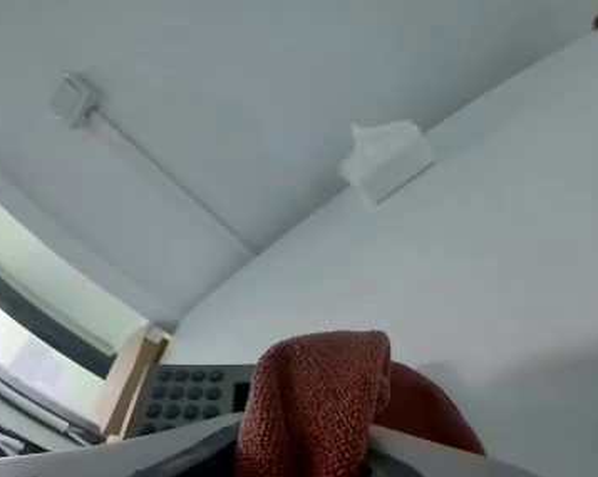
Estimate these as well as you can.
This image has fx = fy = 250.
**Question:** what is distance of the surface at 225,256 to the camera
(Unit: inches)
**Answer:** Approximately 21.9 inches

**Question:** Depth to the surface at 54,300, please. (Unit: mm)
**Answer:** Approximately 952 millimeters

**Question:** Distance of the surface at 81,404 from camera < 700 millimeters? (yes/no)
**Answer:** No

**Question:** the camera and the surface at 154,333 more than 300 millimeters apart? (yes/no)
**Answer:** Yes

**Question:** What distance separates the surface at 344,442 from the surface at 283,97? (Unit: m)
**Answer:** Approximately 0.484 meters

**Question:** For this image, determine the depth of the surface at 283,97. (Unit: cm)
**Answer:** Approximately 43.1 centimeters

